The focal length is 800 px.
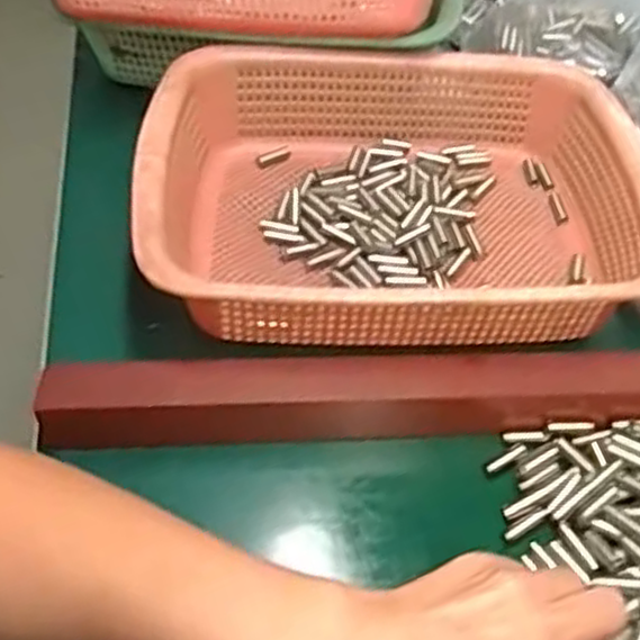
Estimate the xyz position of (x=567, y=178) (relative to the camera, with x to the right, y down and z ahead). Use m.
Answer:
(0.175, -0.101, 0.544)

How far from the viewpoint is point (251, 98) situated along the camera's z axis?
541 millimetres

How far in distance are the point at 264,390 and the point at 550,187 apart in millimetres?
265

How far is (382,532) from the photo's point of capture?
1.493 ft

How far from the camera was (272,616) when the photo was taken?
1.034 feet

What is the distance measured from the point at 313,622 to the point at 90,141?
0.469m

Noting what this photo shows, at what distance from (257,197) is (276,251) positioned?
49mm

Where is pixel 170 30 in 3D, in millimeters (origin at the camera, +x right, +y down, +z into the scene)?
(-101, -197, 528)

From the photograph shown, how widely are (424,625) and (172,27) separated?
394 mm

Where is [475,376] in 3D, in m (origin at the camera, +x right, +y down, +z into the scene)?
(0.081, 0.027, 0.417)

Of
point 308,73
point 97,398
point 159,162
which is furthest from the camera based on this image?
point 308,73

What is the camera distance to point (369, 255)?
50.4 cm

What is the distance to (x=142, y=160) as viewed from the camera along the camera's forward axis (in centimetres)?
43.1

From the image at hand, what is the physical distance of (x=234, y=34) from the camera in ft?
1.710

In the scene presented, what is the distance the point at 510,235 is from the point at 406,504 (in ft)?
0.600

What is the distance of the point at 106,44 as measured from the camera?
557 mm

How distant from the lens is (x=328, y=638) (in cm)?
30.9

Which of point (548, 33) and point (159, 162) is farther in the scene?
point (548, 33)

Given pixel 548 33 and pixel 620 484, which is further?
pixel 548 33

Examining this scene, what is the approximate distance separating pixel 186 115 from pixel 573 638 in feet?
1.157

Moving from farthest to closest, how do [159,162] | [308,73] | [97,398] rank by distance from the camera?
[308,73]
[159,162]
[97,398]

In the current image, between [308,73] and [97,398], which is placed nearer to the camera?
[97,398]

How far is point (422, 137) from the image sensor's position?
1.865ft
